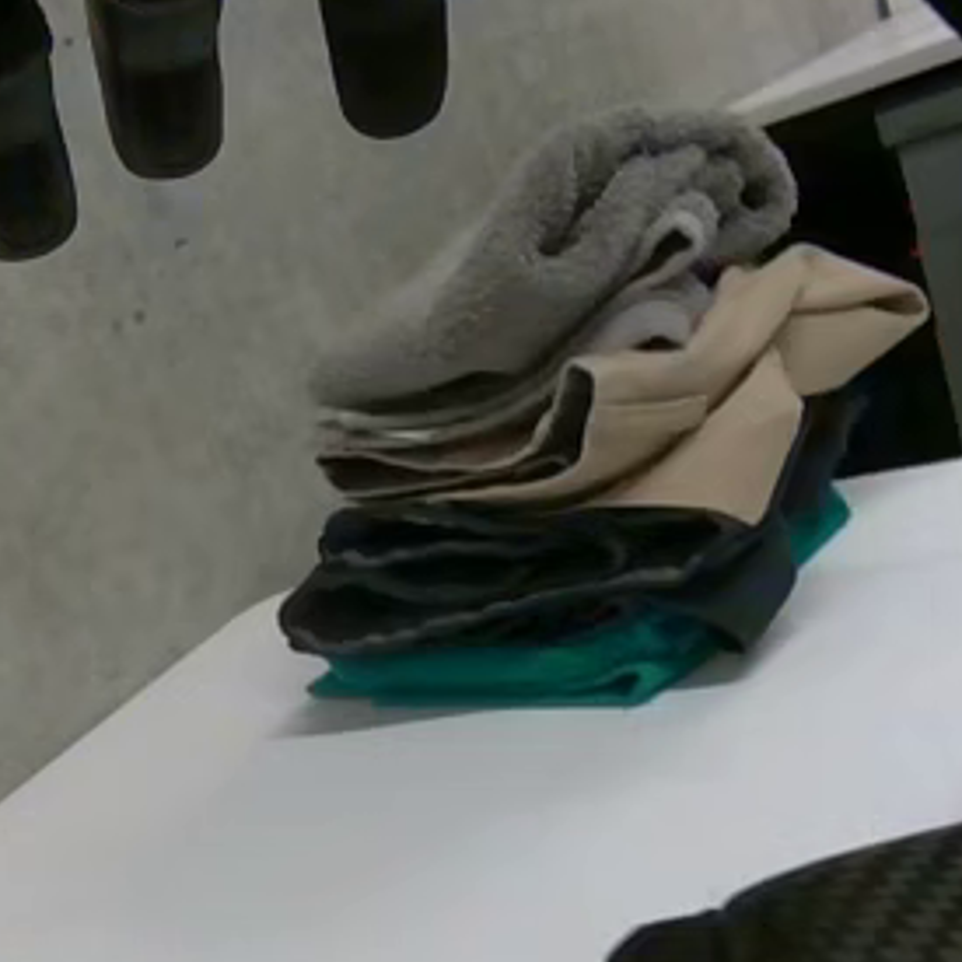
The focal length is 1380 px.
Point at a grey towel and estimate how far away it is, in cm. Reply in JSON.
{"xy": [561, 243], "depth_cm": 52.9}
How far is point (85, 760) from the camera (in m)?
0.79
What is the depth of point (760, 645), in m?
0.59
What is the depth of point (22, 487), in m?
0.82
